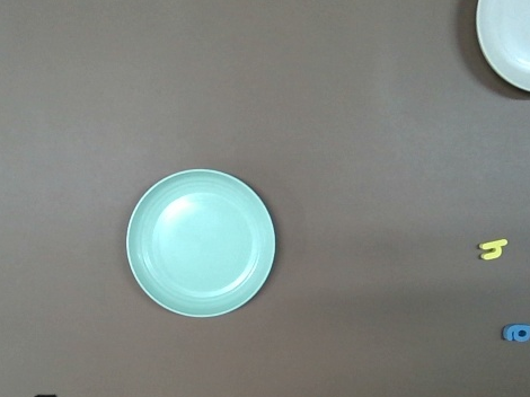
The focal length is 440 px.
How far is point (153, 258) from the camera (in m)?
0.612
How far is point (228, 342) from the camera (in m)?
0.631
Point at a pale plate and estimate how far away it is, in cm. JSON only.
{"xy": [523, 14], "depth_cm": 55.1}
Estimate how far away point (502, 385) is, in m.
0.623
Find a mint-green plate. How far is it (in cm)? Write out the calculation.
Location: (201, 234)
Endpoints: (126, 243), (274, 243)
Apparent size = 274 - 126 = 148 px
Physical size ≈ 20.0 cm
Distance from the camera = focal length · physical size / apparent size = 440 · 20.0 / 148 = 59.5 cm
